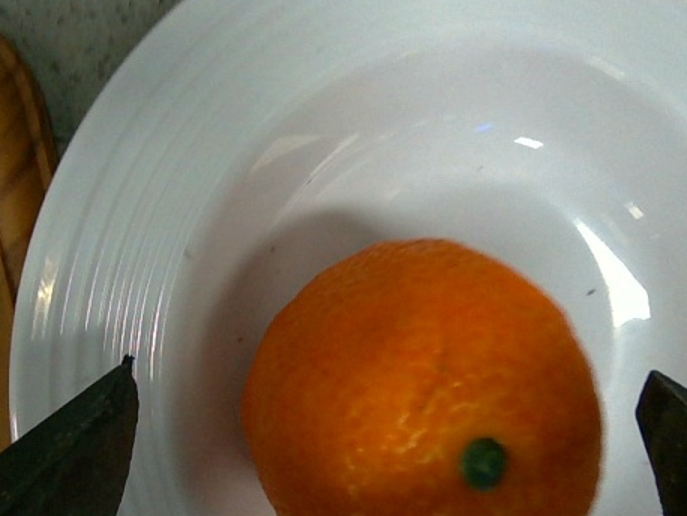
Between the plate at (447, 93) and the orange at (423, 422), which is further from where the shot was taken? Answer in a sentence.
The plate is farther.
distance camera the spot at pixel (48, 125)
Give it in millimetres. Answer in a sentence.
That's 145 millimeters.
Guess how far the spot at pixel (357, 105) is from the lens. Give it in millimetres. Answer in a sentence.
Its depth is about 143 millimeters.
